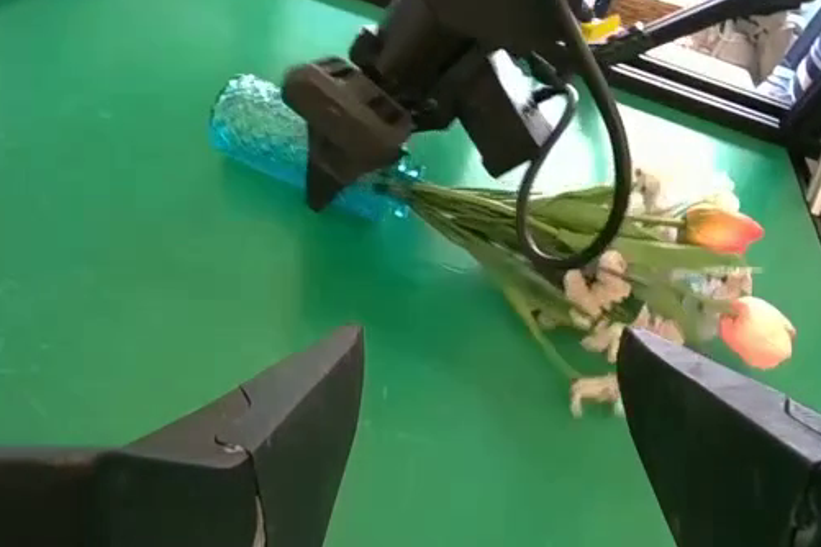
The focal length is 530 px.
Q: The flower heads @ [761, 334]: how far in front of the fingers, along the direction the hand points?
a. 3.4 in
b. 0.9 in
c. 1.7 in
d. 6.8 in
A: d.
Q: In the left-right direction, how far is the flower heads @ [761, 334] from the fingers?
a. right: 7.0 in
b. left: 7.0 in
A: a.
